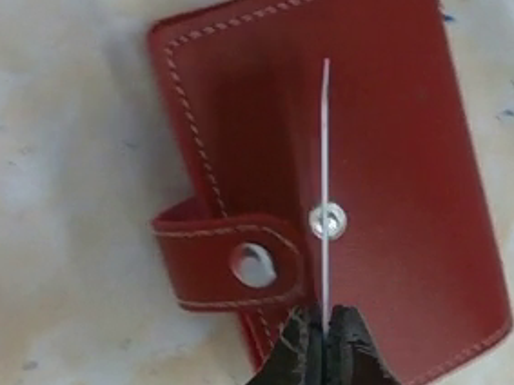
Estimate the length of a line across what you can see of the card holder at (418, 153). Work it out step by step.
Actual size: about 8.3 cm
Edge pixels: (153, 230), (475, 154)
Apparent size = sqrt((475 - 153)^2 + (230 - 154)^2) = 331 px
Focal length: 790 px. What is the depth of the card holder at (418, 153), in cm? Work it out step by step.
Distance = focal length * actual size / apparent size = 790 * 8.3 / 331 = 19.8 cm
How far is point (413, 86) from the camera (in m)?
0.193
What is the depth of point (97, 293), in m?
0.185
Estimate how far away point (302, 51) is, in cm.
17.9
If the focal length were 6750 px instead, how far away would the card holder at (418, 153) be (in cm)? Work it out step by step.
Distance = focal length * actual size / apparent size = 6750 * 8.3 / 331 = 169.3 cm
